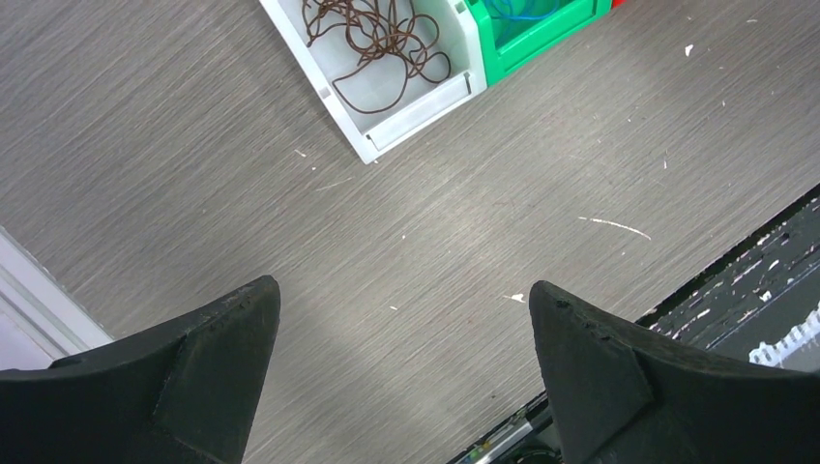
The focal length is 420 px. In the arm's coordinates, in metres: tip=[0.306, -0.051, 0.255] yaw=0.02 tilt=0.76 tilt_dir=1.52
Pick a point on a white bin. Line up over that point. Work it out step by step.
White bin: at (377, 130)
Where the gripper would land: (390, 223)
Gap right in the picture ≈ -0.010 m
Gap up in the picture ≈ 0.077 m
Picture right, in the arm's axes = (cos(yaw), sin(yaw)) = (cos(0.02), sin(0.02)) = (1.000, 0.020)
Picture up, in the arm's axes = (-sin(yaw), cos(yaw)) = (-0.020, 1.000)
Move = gap right · picture right + gap up · picture up = -0.010 · (1.000, 0.020) + 0.077 · (-0.020, 1.000) = (-0.012, 0.077) m
Target = tip + move = (0.306, -0.051) + (-0.012, 0.077) = (0.294, 0.026) m
Length of the move = √((-0.012)² + 0.077²) = 0.078 m
Lined up already (within 0.02 m)? 0.078 ≥ 0.02, so no
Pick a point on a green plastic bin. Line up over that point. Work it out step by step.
Green plastic bin: at (513, 39)
Where the gripper would land: (390, 223)
Gap right in the picture ≈ 0.097 m
Gap up in the picture ≈ 0.149 m
Picture right, in the arm's axes = (cos(yaw), sin(yaw)) = (cos(0.02), sin(0.02)) = (1.000, 0.020)
Picture up, in the arm's axes = (-sin(yaw), cos(yaw)) = (-0.020, 1.000)
Move = gap right · picture right + gap up · picture up = 0.097 · (1.000, 0.020) + 0.149 · (-0.020, 1.000) = (0.094, 0.151) m
Target = tip + move = (0.306, -0.051) + (0.094, 0.151) = (0.400, 0.100) m
Length of the move = √(0.094² + 0.151²) = 0.178 m
Lined up already (within 0.02 m)? 0.178 ≥ 0.02, so no
